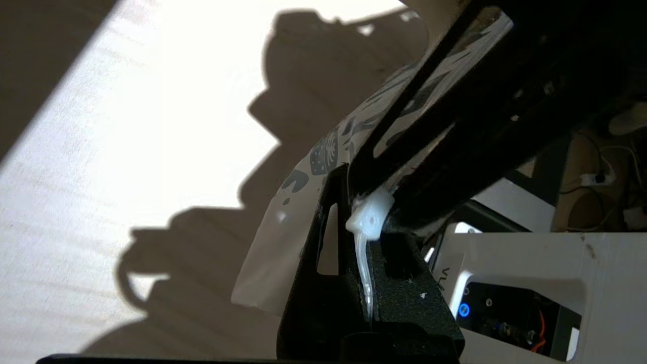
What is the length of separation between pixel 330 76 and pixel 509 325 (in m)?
0.390

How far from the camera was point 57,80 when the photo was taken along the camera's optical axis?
181 millimetres

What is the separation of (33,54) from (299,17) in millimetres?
160

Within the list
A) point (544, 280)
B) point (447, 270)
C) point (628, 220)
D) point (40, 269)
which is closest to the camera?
point (40, 269)

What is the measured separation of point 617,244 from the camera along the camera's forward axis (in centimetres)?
23.5

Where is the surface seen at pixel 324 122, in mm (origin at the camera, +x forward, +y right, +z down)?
(232, 1, -45)

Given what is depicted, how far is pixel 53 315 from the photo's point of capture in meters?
0.166

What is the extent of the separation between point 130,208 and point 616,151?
6.603ft

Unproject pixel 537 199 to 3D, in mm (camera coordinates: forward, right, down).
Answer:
(461, 302, 19)

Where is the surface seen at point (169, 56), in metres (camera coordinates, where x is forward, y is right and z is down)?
(0.202, -0.095, -0.081)

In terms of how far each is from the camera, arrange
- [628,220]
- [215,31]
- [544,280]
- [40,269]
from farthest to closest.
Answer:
[628,220] → [544,280] → [215,31] → [40,269]

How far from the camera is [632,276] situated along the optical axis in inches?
8.59

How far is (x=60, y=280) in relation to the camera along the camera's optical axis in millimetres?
169

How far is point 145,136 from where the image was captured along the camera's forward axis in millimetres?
192

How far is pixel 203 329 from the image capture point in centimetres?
18.7

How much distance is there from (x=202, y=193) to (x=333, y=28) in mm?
153

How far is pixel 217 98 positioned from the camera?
209mm

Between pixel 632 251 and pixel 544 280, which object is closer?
pixel 632 251

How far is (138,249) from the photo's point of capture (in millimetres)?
182

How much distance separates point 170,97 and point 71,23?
66 millimetres

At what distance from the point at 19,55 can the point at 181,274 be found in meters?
0.147

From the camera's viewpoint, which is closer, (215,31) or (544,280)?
(215,31)

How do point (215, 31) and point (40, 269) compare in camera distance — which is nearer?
point (40, 269)
